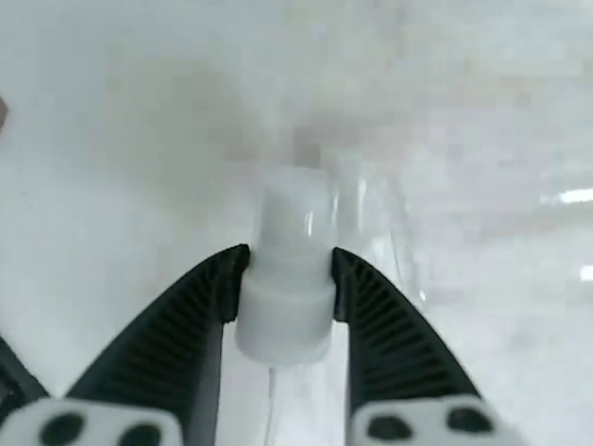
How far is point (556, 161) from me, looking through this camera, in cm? It's about 14.3cm away.
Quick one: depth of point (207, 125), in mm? About 139mm.
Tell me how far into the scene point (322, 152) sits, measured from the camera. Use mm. It's roughly 143mm from the lens.
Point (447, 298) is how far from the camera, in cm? Roughly 16.4cm.
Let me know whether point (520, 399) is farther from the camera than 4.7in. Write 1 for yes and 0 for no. 1
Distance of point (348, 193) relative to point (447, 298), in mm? It's about 53mm.
